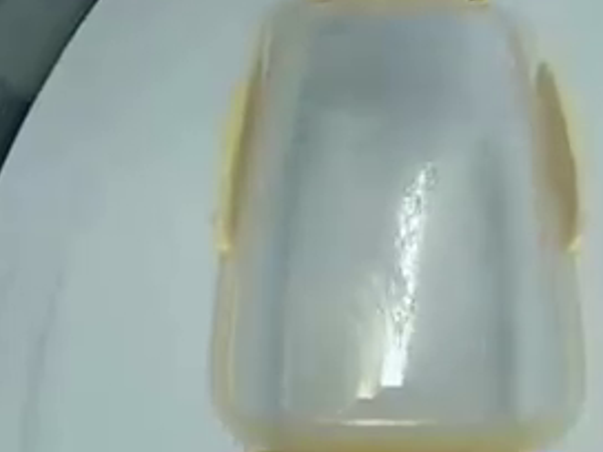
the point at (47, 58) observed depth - 33.4 cm
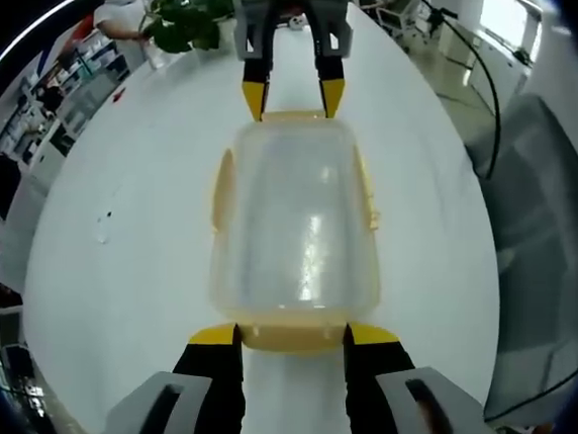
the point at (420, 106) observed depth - 29.8 cm
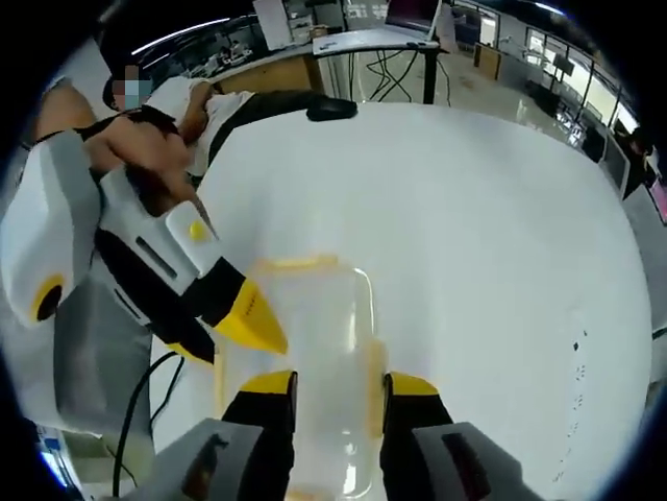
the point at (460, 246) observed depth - 21.6 cm
